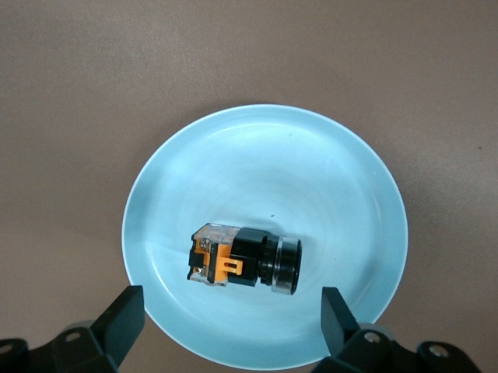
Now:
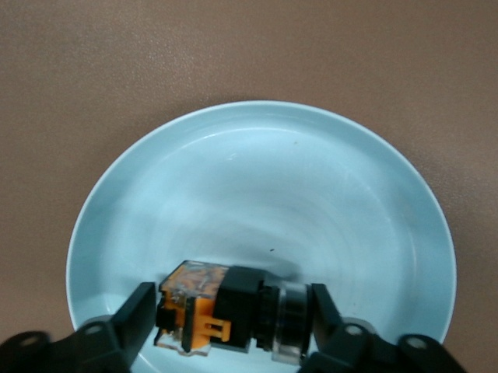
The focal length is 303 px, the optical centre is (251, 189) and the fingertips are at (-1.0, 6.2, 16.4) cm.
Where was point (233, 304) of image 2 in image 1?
[244, 249]
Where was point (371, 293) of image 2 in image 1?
[348, 249]
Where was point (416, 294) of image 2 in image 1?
[382, 250]
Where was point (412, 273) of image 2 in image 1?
[378, 234]
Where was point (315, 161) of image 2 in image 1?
[305, 148]
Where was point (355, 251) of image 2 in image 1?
[335, 217]
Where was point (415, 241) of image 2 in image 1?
[381, 211]
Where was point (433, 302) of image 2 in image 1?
[393, 258]
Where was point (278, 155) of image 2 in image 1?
[277, 143]
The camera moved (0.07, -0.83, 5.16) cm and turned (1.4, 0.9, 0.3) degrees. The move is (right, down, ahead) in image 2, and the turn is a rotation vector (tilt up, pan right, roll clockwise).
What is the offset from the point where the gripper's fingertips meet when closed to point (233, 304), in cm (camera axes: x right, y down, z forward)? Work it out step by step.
In image 1: (244, 249)
Lens distortion: small
With the camera's turn undone = (244, 249) rotated by (-1.4, -0.9, -0.3) degrees = (240, 257)
Disparity in y = 257 − 304 = -47 px
Pixels from centre = 257 − 189 = 68 px
Depth = (focal length × move down − pixels from centre × move ahead) ÷ disparity = (303 × (-0.83) − 68 × 5.16) ÷ (-47) = (-251.49 − 350.88) ÷ (-47) = -602.37 ÷ (-47) = 12.8 cm
Right of the camera = (x − centre x) × depth ÷ focal length = (233 − 251) × 12.8 ÷ 303 = -0.8 cm
Down from the camera = (y − centre y) × depth ÷ focal length = (304 − 189) × 12.8 ÷ 303 = 4.9 cm
Offset = (right, down, depth) − fingertips = (-0.8, 4.9, 12.8) − (-1.0, 6.2, 16.4) = (0.2, -1.3, -3.6) cm
Between the fingers? maybe
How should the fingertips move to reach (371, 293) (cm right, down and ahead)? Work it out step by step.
In image 1: (348, 249)
Lens distortion: small
With the camera's turn undone = (348, 249) rotated by (-1.4, -0.9, -0.3) degrees = (344, 256)
Disparity in y = 256 − 293 = -37 px
Pixels from centre = 256 − 189 = 67 px
Depth = (focal length × move down − pixels from centre × move ahead) ÷ disparity = (303 × (-0.83) − 67 × 5.16) ÷ (-37) = (-251.49 − 345.72) ÷ (-37) = -597.21 ÷ (-37) = 16.1 cm
Right of the camera = (x − centre x) × depth ÷ focal length = (371 − 251) × 16.1 ÷ 303 = 6.4 cm
Down from the camera = (y − centre y) × depth ÷ focal length = (293 − 189) × 16.1 ÷ 303 = 5.5 cm
Offset = (right, down, depth) − fingertips = (6.4, 5.5, 16.1) − (-1.0, 6.2, 16.4) = (7.4, -0.7, -0.3) cm
Between the fingers? no
